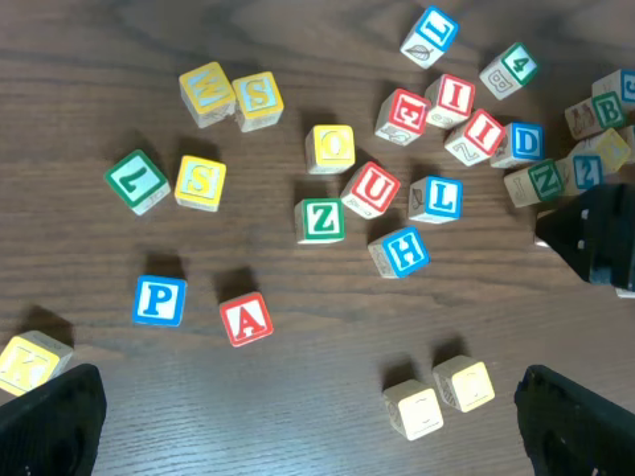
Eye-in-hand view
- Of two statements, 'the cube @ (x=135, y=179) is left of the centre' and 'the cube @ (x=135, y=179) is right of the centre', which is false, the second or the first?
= the second
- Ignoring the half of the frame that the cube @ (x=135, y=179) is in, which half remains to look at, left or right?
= right
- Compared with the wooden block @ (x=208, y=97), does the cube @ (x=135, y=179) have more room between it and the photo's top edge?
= yes
